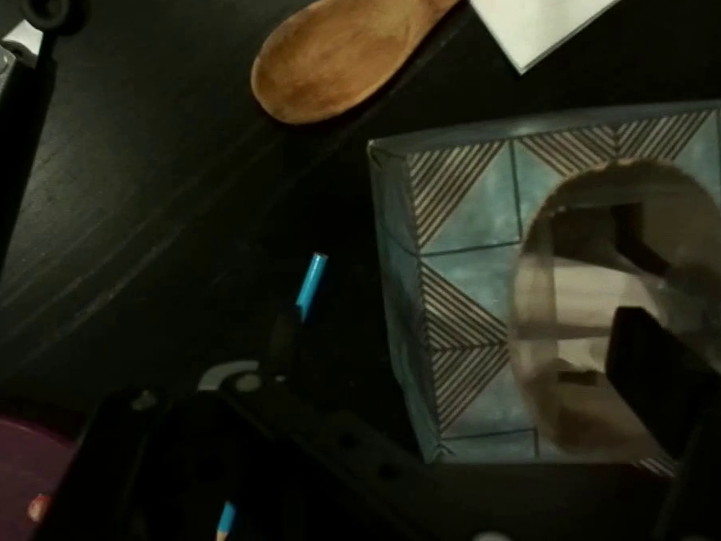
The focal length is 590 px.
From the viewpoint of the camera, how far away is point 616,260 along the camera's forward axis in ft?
0.719

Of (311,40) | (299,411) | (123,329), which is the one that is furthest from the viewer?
(123,329)

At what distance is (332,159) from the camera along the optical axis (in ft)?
0.944

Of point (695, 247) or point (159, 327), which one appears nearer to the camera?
point (695, 247)

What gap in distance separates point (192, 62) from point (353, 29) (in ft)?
0.253

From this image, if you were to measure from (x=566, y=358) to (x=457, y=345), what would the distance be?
0.083 metres

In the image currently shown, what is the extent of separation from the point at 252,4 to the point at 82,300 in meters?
0.168

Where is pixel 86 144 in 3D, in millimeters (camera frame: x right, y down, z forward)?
(-132, -61, 279)

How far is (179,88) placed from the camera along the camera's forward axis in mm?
276

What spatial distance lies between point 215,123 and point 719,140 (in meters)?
0.208

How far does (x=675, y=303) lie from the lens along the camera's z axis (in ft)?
0.652

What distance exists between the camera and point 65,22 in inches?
10.38

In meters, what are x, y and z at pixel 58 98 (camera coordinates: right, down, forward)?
(-0.143, -0.082, 0.273)

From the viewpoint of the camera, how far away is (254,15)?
27.1 centimetres

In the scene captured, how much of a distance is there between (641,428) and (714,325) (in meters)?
0.039

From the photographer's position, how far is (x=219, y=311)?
0.990 ft

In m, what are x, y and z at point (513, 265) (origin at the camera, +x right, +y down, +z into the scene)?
(0.042, -0.001, 0.161)

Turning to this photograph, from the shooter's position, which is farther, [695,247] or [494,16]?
[494,16]

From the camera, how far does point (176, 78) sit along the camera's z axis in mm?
275

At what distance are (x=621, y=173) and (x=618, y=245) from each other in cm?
6.8

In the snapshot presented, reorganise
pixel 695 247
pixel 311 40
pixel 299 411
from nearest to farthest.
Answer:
1. pixel 299 411
2. pixel 695 247
3. pixel 311 40

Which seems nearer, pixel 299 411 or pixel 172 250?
pixel 299 411

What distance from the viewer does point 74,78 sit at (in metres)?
0.272
